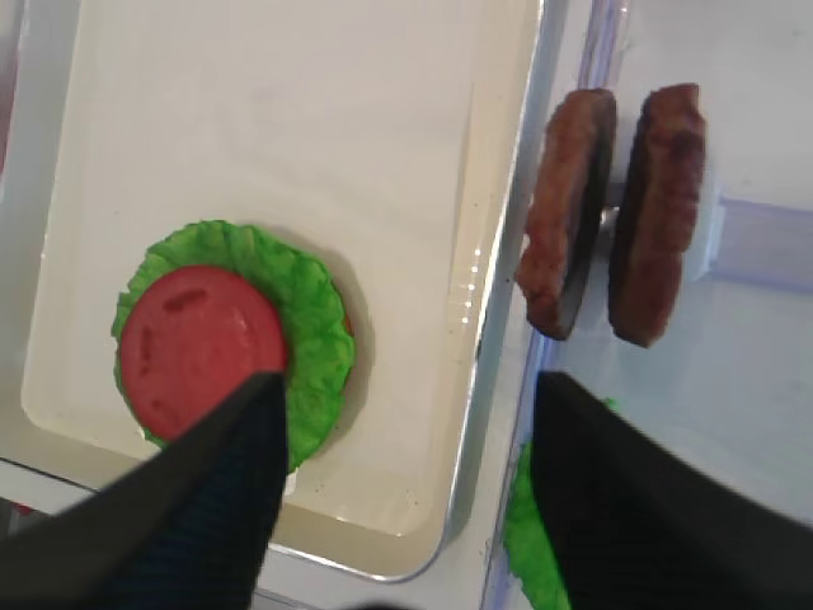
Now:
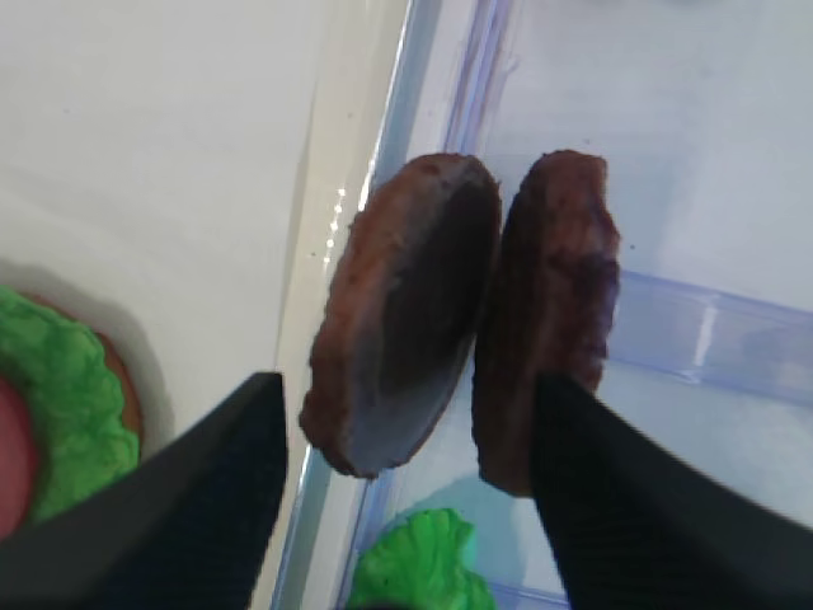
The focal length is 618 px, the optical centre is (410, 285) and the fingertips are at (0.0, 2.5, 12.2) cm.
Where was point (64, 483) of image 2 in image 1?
[303, 374]
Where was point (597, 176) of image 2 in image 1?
[690, 92]
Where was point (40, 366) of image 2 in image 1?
[287, 289]
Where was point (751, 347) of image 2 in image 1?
out of view
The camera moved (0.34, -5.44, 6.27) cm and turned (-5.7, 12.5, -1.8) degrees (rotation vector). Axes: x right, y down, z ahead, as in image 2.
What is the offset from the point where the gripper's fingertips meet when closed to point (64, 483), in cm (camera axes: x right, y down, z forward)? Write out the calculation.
Same point in image 1: (303, 374)
Lens distortion: small
Corrected for the turn = (303, 374) rotated by (5.7, -12.5, 1.8) degrees = (156, 310)
Shift in y = 310 − 483 = -173 px
Pixels from centre = 310 − 285 = 25 px
Depth = (focal length × move down − pixels from centre × move ahead) / shift = (618 × (-5.44) − 25 × 6.27) / (-173) = (-3361.92 − 156.75) / (-173) = -3518.67 / (-173) = 20.3 cm
Right of the camera ≈ -11.2 cm
Down from the camera ≈ 6.4 cm
Offset = (right, down, depth) − fingertips = (-11.2, 6.4, 20.3) − (0.0, 2.5, 12.2) = (-11.2, 3.9, 8.1) cm
Between the fingers? no
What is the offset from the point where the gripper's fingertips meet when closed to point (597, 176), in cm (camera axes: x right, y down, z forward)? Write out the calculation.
Same point in image 1: (690, 92)
Lens distortion: small
Corrected for the turn = (690, 92) rotated by (5.7, -12.5, 1.8) degrees = (553, 45)
Shift in y = 45 − 176 = -131 px
Pixels from centre = 45 − 285 = -240 px
Depth = (focal length × move down − pixels from centre × move ahead) / shift = (618 × (-5.44) − (-240) × 6.27) / (-131) = (-3361.92 − (-1504.8)) / (-131) = -1857.12 / (-131) = 14.2 cm
Right of the camera = (x − centre x) × depth / focal length = (597 − 410) × 14.2 / 618 = 4.3 cm
Down from the camera = (y − centre y) × depth / focal length = (176 − 285) × 14.2 / 618 = -2.5 cm
Offset = (right, down, depth) − fingertips = (4.3, -2.5, 14.2) − (0.0, 2.5, 12.2) = (4.3, -5.0, 2.0) cm
Between the fingers? no
